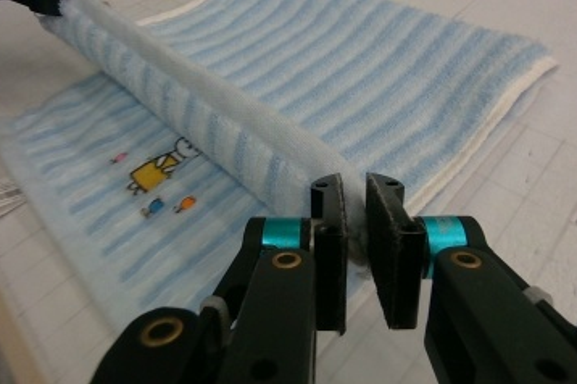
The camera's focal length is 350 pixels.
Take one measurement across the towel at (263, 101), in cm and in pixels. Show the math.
Actual span ~ 29.7 cm
Edges: (26, 194), (464, 23)
Span in pixels = sqrt((464 - 26)**2 + (194 - 23)**2) = 470 px
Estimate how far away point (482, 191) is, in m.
0.170
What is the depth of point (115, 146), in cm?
21.2
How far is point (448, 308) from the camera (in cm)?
6.3
